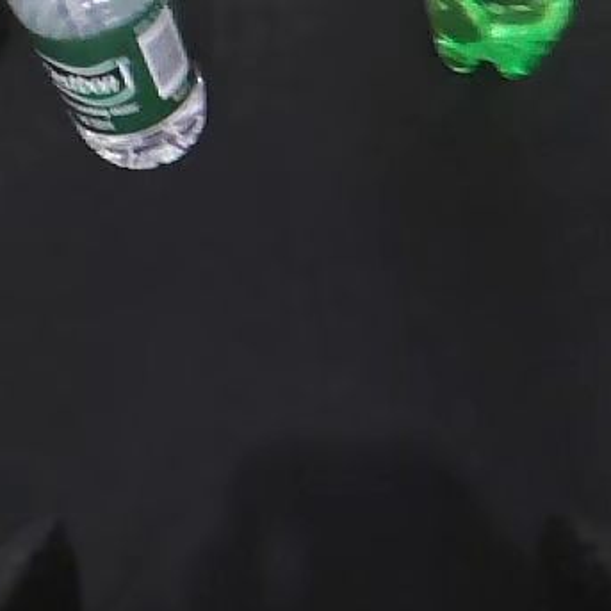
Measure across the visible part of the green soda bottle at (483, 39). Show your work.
True size ≈ 4.4 cm
Edges: (435, 39), (554, 39)
Size in pixels = 554 − 435 = 119 px
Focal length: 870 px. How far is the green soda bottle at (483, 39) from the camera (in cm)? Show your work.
Distance from the camera = focal length × true size ÷ size in pixels = 870 × 4.4 ÷ 119 = 32.2 cm
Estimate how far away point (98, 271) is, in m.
0.328
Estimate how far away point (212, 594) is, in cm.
27.0
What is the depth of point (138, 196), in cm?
33.9
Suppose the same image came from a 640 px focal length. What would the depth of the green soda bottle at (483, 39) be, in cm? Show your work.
Distance from the camera = focal length × true size ÷ size in pixels = 640 × 4.4 ÷ 119 = 23.7 cm
